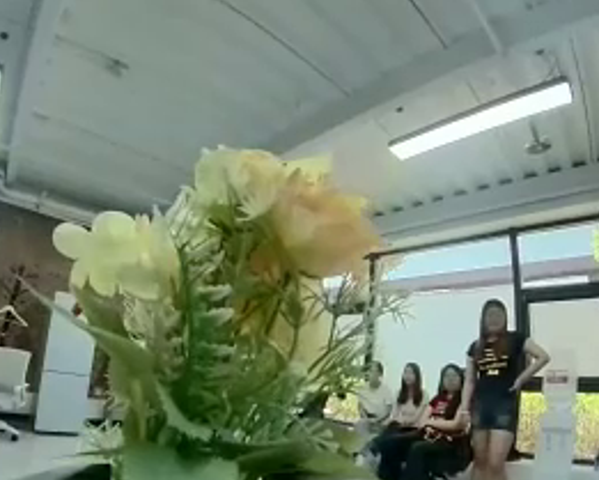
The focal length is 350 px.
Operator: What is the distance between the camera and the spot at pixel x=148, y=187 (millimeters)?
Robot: Close to 3622 mm.
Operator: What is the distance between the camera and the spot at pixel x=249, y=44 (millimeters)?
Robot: Close to 2089 mm.
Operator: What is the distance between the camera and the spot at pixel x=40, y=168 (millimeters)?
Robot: Close to 3037 mm.
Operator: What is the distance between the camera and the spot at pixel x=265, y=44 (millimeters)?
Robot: Close to 2093 mm.
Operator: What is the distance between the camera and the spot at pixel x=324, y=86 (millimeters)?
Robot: Close to 2457 mm.
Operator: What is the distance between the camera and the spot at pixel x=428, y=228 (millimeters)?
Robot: Close to 3905 mm.
